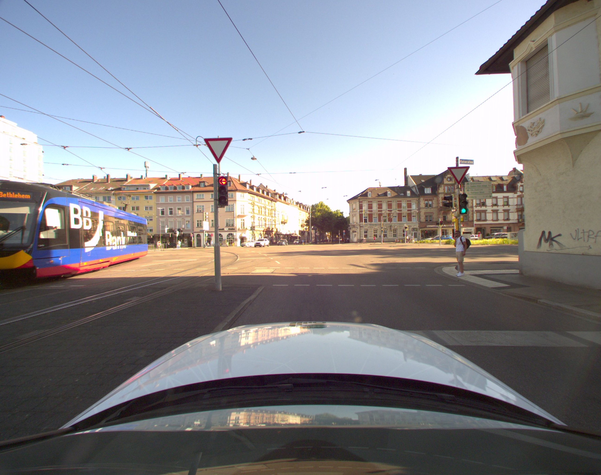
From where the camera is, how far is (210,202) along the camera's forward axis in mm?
58215

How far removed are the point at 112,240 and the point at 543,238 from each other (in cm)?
1800

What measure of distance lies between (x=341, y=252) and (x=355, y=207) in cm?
4075

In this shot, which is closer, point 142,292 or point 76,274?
point 142,292

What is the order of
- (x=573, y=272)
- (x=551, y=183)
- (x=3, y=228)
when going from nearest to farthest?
(x=573, y=272), (x=551, y=183), (x=3, y=228)

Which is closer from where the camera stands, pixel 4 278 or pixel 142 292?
pixel 142 292

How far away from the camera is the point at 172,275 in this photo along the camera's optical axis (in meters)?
9.14

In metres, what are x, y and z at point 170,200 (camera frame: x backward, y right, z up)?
(-58.71, -35.12, 9.27)

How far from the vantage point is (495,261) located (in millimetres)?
12754

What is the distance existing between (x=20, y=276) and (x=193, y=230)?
178 feet

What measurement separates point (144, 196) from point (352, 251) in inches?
2392

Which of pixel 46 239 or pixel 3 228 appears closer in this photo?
pixel 46 239

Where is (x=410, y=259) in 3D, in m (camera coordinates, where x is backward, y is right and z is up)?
(-14.15, 6.67, -1.44)

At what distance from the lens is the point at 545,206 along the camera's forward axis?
689cm

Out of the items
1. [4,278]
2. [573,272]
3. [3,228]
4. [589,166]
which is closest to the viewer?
[589,166]

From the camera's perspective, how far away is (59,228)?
8.44 metres

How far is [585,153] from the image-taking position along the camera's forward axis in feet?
19.2

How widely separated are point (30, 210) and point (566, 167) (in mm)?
16433

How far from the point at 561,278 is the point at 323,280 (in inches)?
269

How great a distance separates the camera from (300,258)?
50.7ft

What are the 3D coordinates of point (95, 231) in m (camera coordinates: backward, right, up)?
(-10.45, -9.74, 0.23)

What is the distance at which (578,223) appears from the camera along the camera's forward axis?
6040 mm

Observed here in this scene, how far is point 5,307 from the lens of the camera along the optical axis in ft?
16.2
